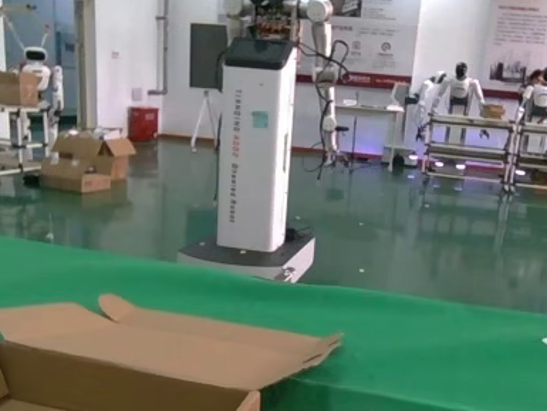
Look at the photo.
(1) camera to the spot at x=526, y=258 distance pls
(in m)
Solution: about 3.62 meters
(2) Depth reading at the spot at x=493, y=3, in m?
Solution: about 6.03 meters
(3) Is the spot at x=442, y=66 nearer to the point the photo was taken from than the spot at x=509, y=410? True or false?
Solution: false
(4) Depth to the spot at x=350, y=251, please. (in m)
Solution: about 3.63 meters
(5) For this image, determine the depth of the spot at x=183, y=51. (in m)
Solution: about 7.15 meters
(6) The spot at x=414, y=225 is less than 7.8 meters from camera, true? True or false?
Solution: true
(7) Could you tell me how far apart the spot at x=509, y=410 and the spot at x=493, y=3 really are, in m?
Solution: about 6.44 meters
